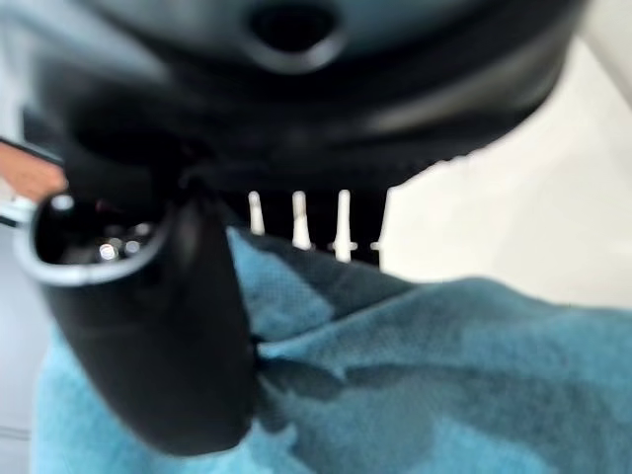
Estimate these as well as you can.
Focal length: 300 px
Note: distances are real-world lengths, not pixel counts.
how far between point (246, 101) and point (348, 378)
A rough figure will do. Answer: around 84 millimeters
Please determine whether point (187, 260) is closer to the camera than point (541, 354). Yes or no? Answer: yes
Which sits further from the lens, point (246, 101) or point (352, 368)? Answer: point (352, 368)
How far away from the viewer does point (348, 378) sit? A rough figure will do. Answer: around 96 millimeters
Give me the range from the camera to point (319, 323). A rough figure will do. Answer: around 98 millimeters
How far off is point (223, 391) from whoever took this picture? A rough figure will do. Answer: around 82 millimeters
